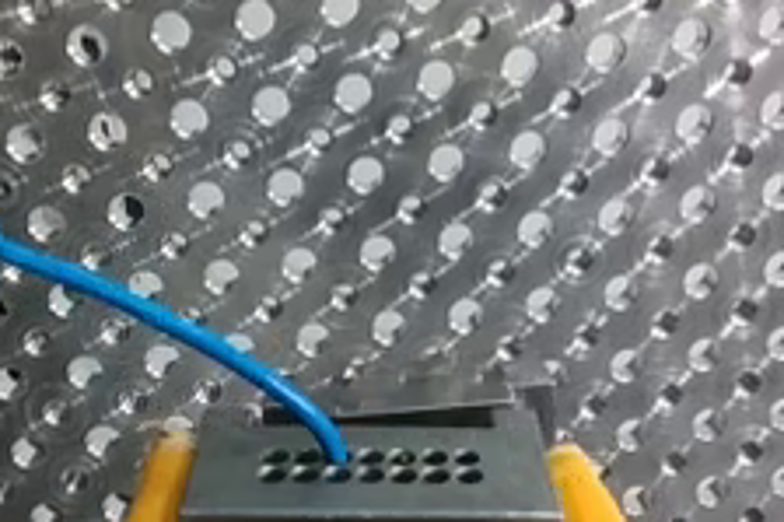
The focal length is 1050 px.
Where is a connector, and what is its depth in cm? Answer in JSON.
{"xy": [372, 485], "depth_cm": 12.4}
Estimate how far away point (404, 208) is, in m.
0.264
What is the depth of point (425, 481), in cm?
12.4
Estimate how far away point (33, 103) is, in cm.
25.2
